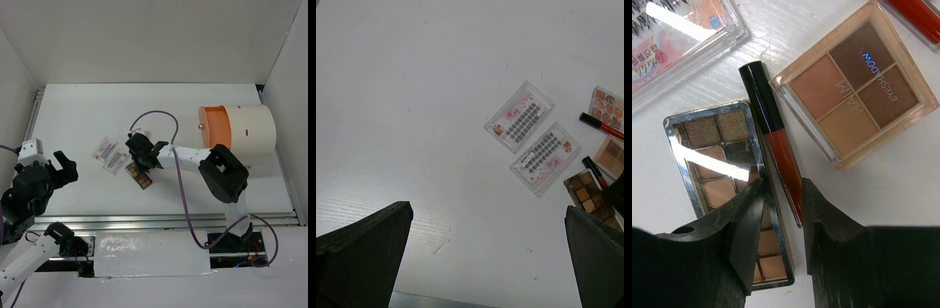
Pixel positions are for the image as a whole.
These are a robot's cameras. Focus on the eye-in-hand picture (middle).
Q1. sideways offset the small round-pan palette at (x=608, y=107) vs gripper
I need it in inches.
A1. 8.0 to the right

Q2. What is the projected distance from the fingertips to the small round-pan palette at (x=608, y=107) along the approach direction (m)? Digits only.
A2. 0.348

